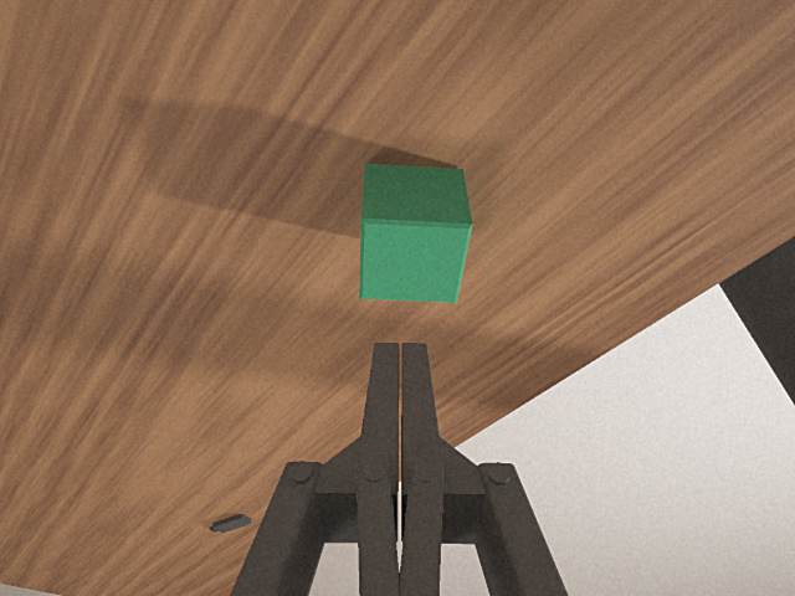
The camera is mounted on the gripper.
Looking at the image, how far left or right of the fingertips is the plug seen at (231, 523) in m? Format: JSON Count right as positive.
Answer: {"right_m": -0.146}
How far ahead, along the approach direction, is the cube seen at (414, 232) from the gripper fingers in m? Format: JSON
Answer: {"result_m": 0.075}
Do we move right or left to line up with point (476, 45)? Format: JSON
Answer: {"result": "right"}
